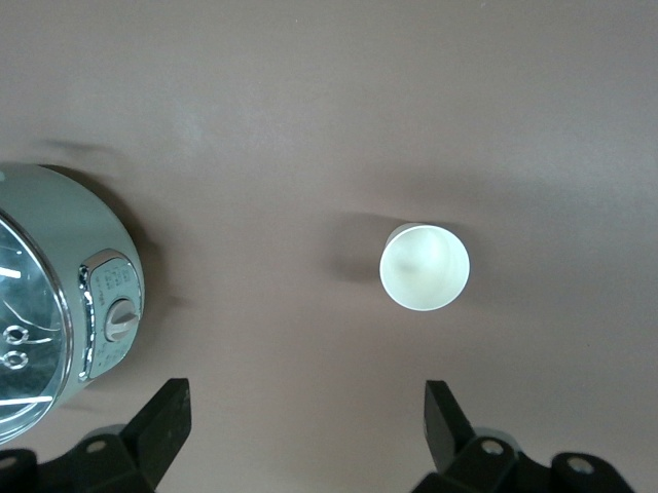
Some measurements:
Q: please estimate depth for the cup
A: 0.417 metres
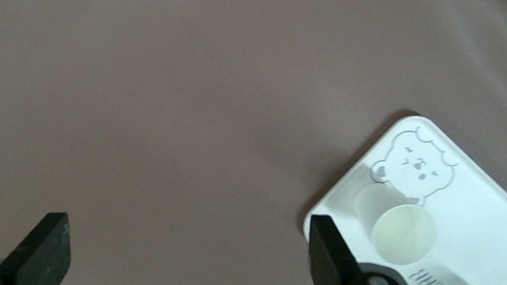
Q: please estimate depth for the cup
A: 0.461 metres
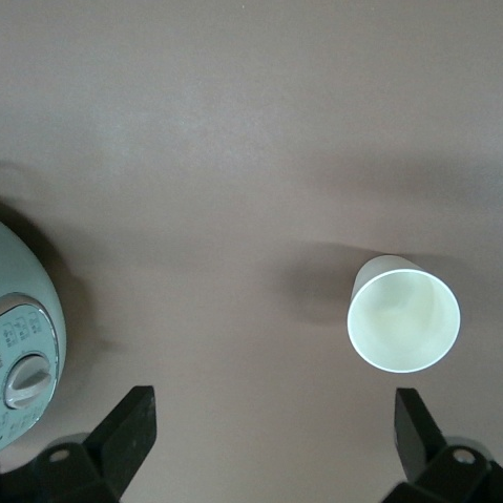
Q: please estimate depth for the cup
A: 0.353 metres
